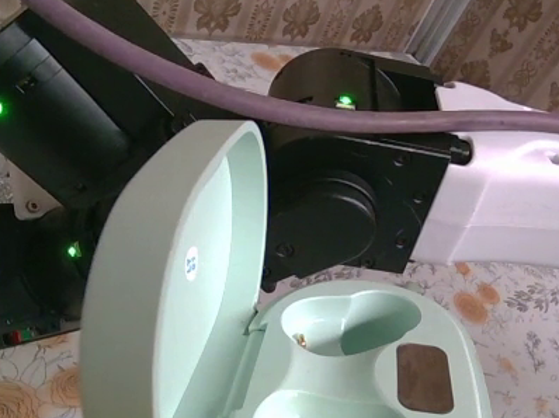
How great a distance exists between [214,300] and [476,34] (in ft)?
3.13

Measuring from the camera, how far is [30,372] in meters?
0.34

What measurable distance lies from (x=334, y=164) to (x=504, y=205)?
0.07 metres

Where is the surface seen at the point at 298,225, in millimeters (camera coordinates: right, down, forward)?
(7, 6, 187)

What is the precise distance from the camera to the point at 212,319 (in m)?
0.09

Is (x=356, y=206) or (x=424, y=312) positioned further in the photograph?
(x=356, y=206)

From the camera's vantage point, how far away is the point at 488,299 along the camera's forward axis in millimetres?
547

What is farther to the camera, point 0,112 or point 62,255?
point 62,255

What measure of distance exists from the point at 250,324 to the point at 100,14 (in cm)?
13.5

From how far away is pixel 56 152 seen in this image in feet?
0.66

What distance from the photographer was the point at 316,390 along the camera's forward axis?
0.08m

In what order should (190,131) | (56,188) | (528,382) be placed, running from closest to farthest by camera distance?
(190,131) < (56,188) < (528,382)

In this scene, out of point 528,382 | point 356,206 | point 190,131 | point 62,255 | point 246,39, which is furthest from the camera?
point 246,39

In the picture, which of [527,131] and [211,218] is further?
[527,131]

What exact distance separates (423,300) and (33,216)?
231 millimetres

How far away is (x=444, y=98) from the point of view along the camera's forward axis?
20.6 cm

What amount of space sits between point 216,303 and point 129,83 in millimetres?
121

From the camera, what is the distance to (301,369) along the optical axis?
8.4cm

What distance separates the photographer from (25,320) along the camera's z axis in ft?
0.87

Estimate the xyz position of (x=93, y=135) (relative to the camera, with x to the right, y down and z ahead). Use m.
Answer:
(-0.064, -0.025, 0.200)

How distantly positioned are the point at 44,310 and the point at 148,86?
0.456 ft

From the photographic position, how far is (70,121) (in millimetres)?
196

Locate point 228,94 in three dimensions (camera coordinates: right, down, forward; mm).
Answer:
(-15, -34, 169)
